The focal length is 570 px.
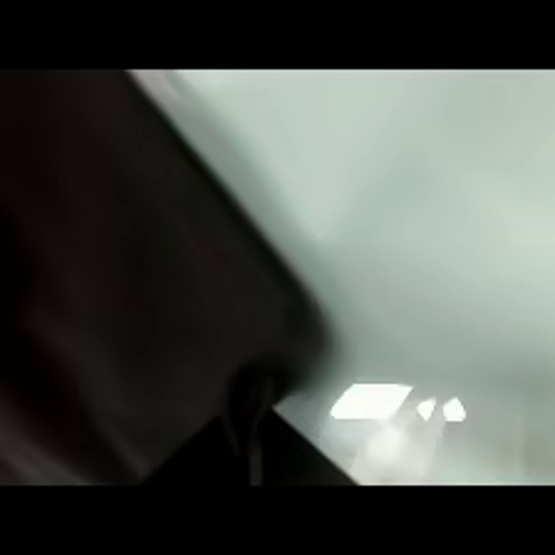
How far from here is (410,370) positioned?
0.159 meters

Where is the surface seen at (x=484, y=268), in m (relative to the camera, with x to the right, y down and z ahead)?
(0.055, -0.009, 0.128)

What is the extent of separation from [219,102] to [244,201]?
28mm

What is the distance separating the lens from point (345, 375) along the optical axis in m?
0.175

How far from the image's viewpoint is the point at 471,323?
13.9 cm

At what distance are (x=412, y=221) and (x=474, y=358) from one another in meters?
0.039

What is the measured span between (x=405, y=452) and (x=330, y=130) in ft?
0.334

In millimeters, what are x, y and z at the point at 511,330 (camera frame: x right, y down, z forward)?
(63, 5, 133)

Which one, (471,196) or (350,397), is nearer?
(471,196)

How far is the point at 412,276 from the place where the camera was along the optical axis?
0.142 m

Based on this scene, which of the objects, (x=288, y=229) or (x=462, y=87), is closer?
(x=462, y=87)

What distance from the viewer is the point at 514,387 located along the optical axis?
14.1 centimetres

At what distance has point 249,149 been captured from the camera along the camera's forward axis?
0.153m

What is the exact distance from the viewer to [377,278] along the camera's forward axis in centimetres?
14.9

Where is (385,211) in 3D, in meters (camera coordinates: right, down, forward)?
(0.035, -0.023, 0.136)

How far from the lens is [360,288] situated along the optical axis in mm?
155

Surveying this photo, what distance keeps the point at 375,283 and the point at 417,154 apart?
0.127ft

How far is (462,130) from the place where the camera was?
0.374 ft

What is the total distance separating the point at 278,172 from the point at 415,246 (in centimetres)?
4.1

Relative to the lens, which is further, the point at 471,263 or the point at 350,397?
the point at 350,397
